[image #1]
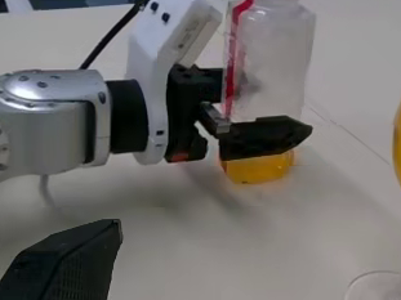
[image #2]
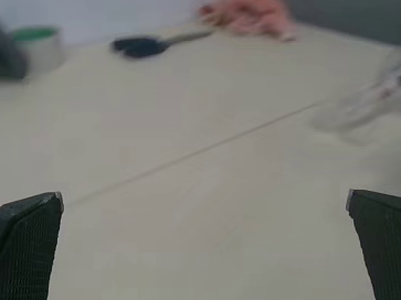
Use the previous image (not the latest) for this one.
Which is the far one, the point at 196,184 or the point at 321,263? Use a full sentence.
In terms of distance to the camera, between the point at 196,184 and the point at 321,263 the larger belongs to the point at 196,184.
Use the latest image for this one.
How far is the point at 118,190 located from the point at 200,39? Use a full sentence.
Taking depth into account, the point at 118,190 and the point at 200,39 are 0.46 m apart.
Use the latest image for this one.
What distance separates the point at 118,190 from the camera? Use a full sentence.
The distance between the lens and the point at 118,190 is 0.36 m.
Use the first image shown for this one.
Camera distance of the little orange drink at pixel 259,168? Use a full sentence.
From where the picture was taken, the little orange drink at pixel 259,168 is about 0.40 m away.
